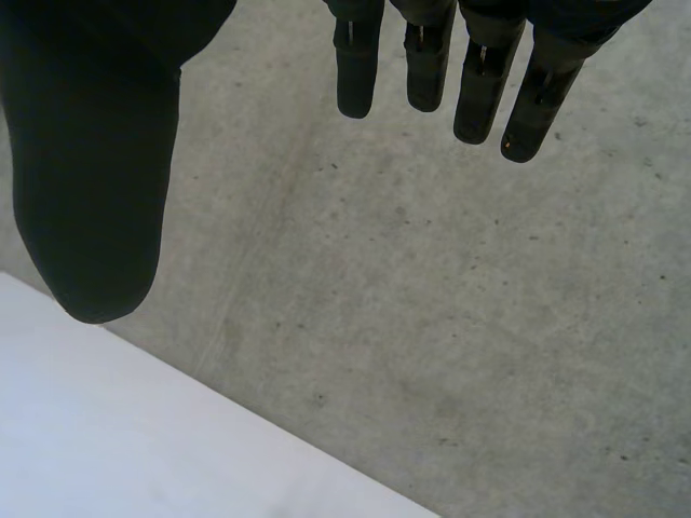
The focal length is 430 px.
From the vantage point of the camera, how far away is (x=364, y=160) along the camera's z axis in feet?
2.210

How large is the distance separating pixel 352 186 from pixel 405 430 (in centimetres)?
39.3

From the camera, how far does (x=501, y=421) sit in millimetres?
638

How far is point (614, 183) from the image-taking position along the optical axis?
60.7 cm

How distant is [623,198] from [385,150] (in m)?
0.351

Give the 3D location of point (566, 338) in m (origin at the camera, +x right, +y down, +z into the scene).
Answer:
(0.329, 0.122, 0.620)

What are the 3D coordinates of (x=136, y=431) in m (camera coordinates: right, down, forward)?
(-0.262, 0.225, 0.540)

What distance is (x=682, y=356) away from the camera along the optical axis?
1.945 feet

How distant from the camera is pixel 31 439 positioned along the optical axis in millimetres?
457

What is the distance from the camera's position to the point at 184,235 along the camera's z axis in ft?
2.405

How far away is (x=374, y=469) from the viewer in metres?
0.674

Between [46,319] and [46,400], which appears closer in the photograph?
[46,400]

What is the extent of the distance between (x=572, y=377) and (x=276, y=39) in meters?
0.701

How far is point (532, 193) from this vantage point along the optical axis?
628 mm

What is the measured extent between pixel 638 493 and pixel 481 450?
8.71 inches

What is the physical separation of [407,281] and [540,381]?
0.245 meters

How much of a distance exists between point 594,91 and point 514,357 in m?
0.407

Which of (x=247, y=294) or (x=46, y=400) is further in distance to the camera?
(x=247, y=294)

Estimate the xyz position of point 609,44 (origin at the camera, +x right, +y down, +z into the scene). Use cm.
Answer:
(38.6, -30.4, 60.7)

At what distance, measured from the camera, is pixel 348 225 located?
67.9 cm
